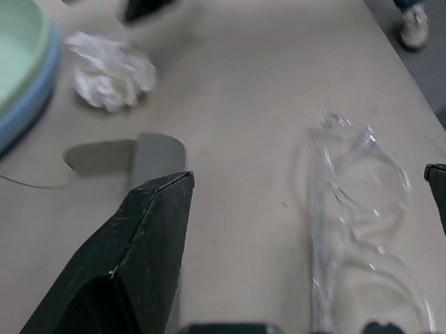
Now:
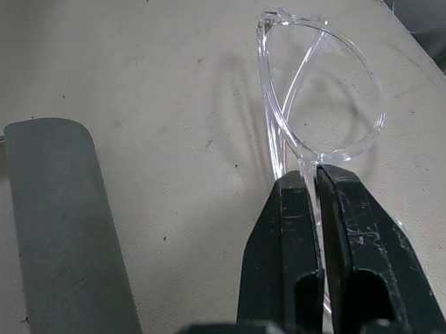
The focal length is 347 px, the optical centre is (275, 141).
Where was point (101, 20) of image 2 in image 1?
[204, 79]
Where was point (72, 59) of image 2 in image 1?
[177, 100]
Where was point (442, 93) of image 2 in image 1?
out of view
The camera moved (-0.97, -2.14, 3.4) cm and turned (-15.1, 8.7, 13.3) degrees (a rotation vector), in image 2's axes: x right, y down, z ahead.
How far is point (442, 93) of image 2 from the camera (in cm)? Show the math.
Match in image 1: out of view, so can't triangulate
Depth by eye: about 13.4 cm
